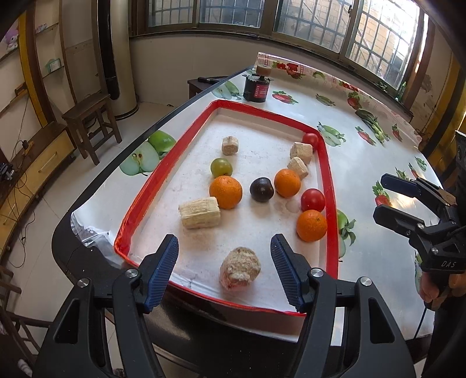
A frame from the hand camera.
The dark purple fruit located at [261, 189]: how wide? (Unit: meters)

about 0.026 m

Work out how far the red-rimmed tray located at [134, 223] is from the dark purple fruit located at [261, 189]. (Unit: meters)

about 0.136 m

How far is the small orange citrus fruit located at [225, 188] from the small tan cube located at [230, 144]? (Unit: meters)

about 0.079 m

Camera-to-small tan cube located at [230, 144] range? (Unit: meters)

about 0.232 m

